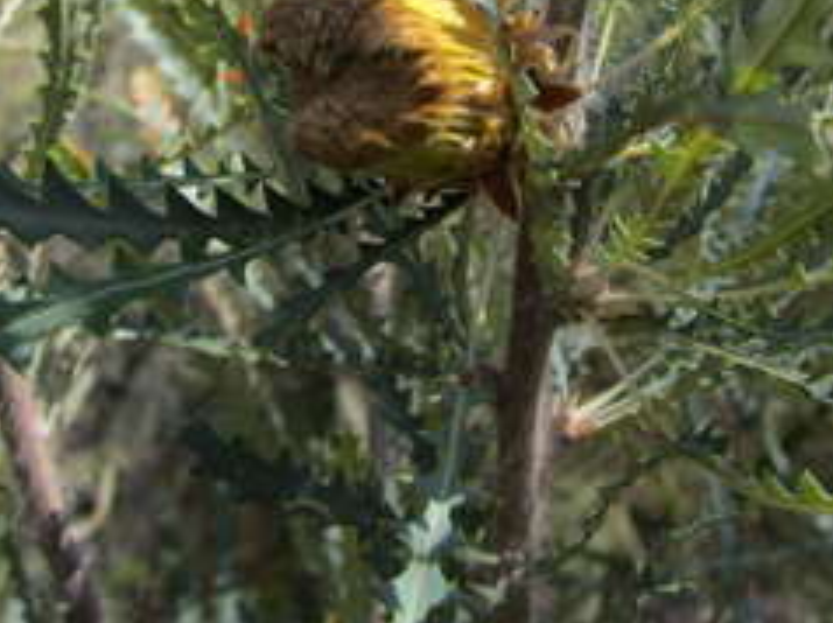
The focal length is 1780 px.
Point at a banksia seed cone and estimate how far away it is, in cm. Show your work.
Location: (393, 78)
Edge pixels: (271, 12), (509, 145)
Apparent size = √((509 - 271)² + (145 - 12)²) = 273 px
Physical size ≈ 4.5 cm
Depth = focal length × physical size / apparent size = 1780 × 4.5 / 273 = 29.3 cm
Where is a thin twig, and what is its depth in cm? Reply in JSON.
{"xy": [533, 274], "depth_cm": 33.2}
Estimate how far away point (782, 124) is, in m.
0.230
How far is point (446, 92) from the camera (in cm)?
29.4
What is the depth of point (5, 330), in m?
0.274
